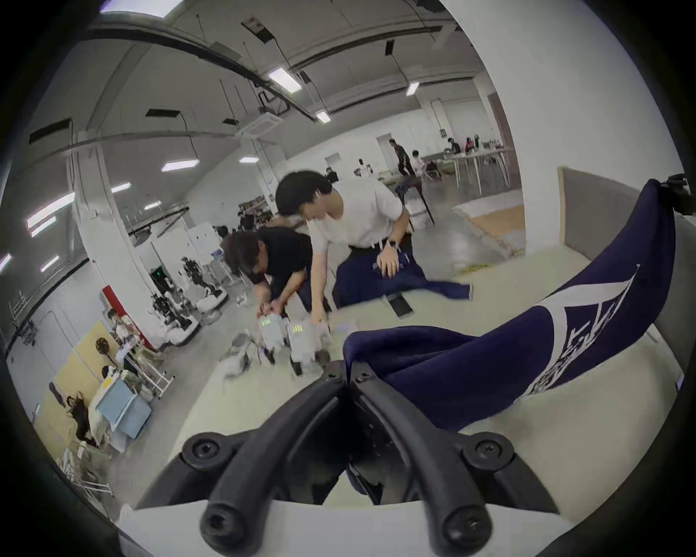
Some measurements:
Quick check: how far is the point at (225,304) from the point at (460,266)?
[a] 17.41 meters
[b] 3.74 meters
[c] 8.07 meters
b
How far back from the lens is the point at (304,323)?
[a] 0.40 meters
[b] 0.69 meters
b
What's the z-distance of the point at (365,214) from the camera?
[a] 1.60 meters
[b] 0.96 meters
b
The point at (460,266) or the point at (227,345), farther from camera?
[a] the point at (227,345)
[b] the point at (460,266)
a
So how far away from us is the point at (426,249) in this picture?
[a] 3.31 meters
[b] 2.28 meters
b
